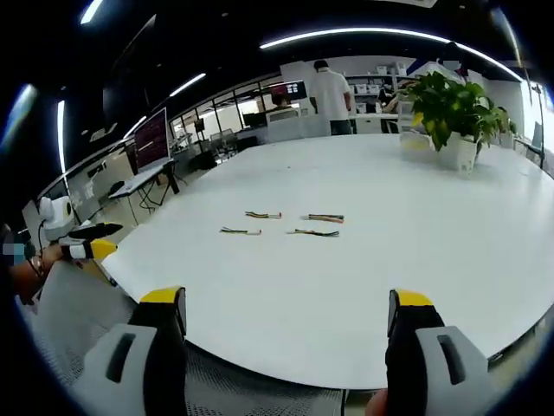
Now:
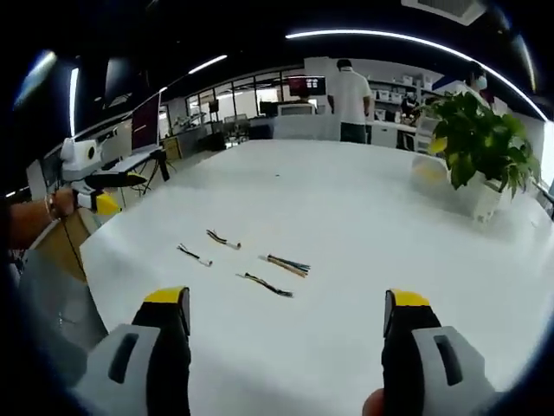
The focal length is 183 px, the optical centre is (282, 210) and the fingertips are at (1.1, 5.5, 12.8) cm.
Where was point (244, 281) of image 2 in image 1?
[295, 235]
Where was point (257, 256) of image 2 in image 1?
[299, 218]
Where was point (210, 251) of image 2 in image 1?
[256, 224]
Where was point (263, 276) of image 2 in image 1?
[311, 228]
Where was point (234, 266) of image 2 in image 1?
[282, 228]
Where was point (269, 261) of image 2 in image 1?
[311, 219]
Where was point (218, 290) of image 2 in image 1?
[275, 247]
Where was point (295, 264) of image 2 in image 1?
[333, 216]
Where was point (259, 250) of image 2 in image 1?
[298, 214]
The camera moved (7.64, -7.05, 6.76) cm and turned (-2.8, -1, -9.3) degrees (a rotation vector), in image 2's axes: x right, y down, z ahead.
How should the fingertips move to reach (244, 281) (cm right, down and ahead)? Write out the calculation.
In image 1: (295, 235)
Lens distortion: too large to triangulate
Depth ≈ 24.6 cm
Right of the camera ≈ -5.5 cm
Down from the camera ≈ 10.1 cm
From the fingertips = (right, down, depth) - fingertips = (-5.5, 10.1, 24.6) - (1.1, 5.5, 12.8) = (-6.6, 4.6, 11.8) cm
Between the fingers? no
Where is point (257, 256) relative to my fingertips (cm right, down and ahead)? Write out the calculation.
In image 1: (299, 218)
Lens distortion: small
Without the rotation = (299, 218) rotated by (2.8, 1, 9.3) degrees = (301, 212)
Shift in x = 301 - 257 = 44 px
Pixels from centre = 301 - 282 = 19 px
Depth = (focal length × move right - pixels from centre × move ahead) / shift = (183 × 7.64 - 19 × 6.76) / 44 = (1398.12 - 128.44) / 44 = 1269.68 / 44 = 28.9 cm
Right of the camera ≈ -4.1 cm
Down from the camera ≈ 7.5 cm
From the fingertips = (right, down, depth) - fingertips = (-4.1, 7.5, 28.9) - (1.1, 5.5, 12.8) = (-5.2, 2.0, 16.1) cm
Between the fingers? no
